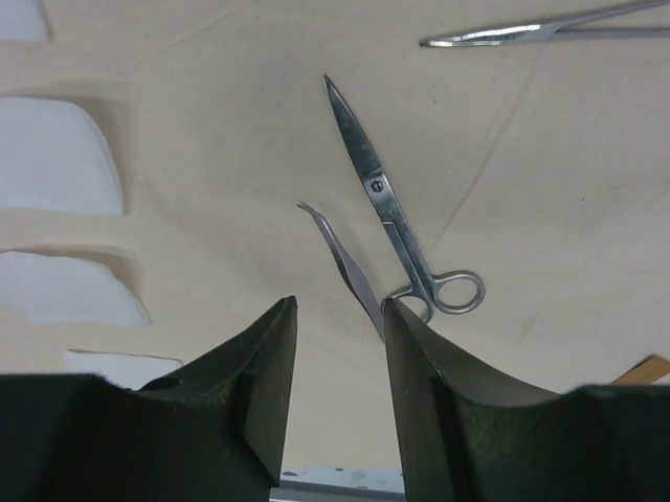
The surface at (186, 273) lies at a distance from the surface at (582, 132) of about 7.2 in.
The segment joining the surface at (211, 23) and the surface at (168, 158) has a length of 2.2 in.
Along the camera's viewing axis, the surface at (211, 23) is 5.3 in out.
